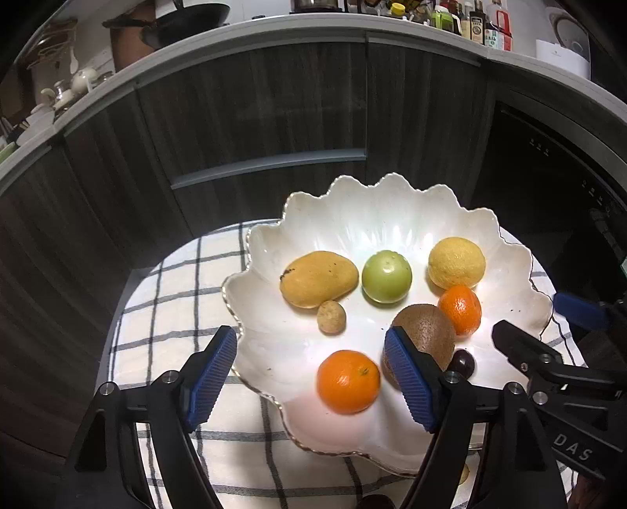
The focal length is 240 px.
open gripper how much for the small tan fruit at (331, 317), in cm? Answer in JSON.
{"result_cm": 2.5}

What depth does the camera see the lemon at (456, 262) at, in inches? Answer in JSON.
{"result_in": 7.5}

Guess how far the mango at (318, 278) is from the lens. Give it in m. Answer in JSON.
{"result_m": 0.207}

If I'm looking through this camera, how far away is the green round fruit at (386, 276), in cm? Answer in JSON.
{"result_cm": 20.2}

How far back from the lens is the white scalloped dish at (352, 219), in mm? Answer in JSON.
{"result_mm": 272}

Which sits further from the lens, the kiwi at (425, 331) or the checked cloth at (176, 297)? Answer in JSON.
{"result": "checked cloth"}

